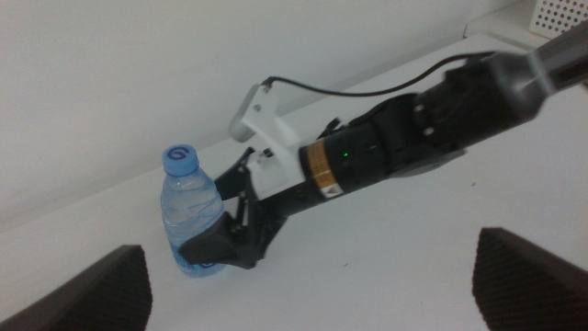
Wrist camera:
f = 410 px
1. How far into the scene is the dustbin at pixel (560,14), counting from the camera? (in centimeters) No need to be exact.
90 centimeters
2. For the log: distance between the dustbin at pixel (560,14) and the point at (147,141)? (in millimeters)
889 millimeters
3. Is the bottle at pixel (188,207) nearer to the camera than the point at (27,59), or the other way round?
the bottle at pixel (188,207)
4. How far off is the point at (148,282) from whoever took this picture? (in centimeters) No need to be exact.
12 centimeters
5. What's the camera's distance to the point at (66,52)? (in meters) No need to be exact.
0.52 meters
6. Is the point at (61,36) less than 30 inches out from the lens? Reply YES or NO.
YES
